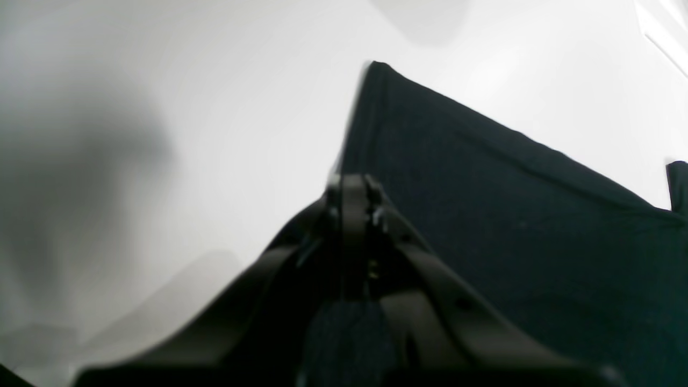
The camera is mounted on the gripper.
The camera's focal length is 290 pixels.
(1) Depth of the spot at (230, 276) from the viewer?
(1) 9.7cm
(2) 6.5cm
(3) 14.4cm
(4) 21.5cm
Solution: 4
(2) Find the depth of the spot at (329, 170).
(1) 25.4cm
(2) 17.1cm
Solution: 1
(3) Along the viewing direction, how far away is the spot at (93, 29)?
(1) 12.0cm
(2) 24.4cm
(3) 34.7cm
(4) 17.1cm
Solution: 2
(4) Which is closest to the camera between the spot at (545, 30) and the spot at (137, 67)?
(1) the spot at (545, 30)
(2) the spot at (137, 67)
Solution: 2
(5) Out of the spot at (599, 85) and the spot at (105, 123), which is closer in?
(1) the spot at (599, 85)
(2) the spot at (105, 123)
Solution: 2
(6) Please give distance of the spot at (93, 29) from the spot at (137, 67).
(1) 16.7cm
(2) 11.4cm
(3) 5.3cm
(4) 7.7cm
Solution: 3
(7) How far would I have to move to get from the spot at (105, 123) to the spot at (230, 276) in a straight line?
(1) 29.6cm
(2) 15.5cm
Solution: 2
